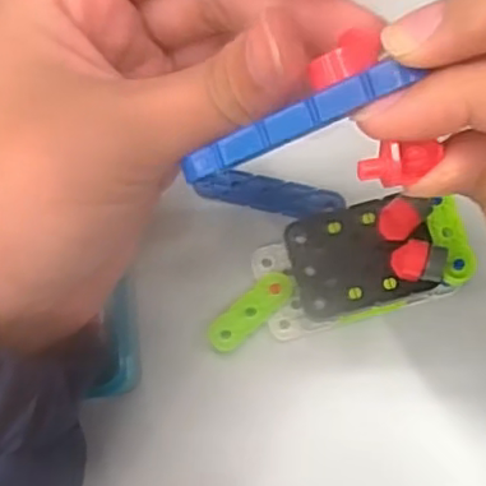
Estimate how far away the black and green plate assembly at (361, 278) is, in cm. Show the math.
Edges: (207, 331), (475, 254)
Real span ≈ 10.2 cm
Span in pixels = √((475 − 207)² + (331 − 254)²) = 279 px
Focal length ≈ 720 px
Distance from the camera = focal length × real span ÷ span in pixels = 720 × 10.2 ÷ 279 = 26.3 cm
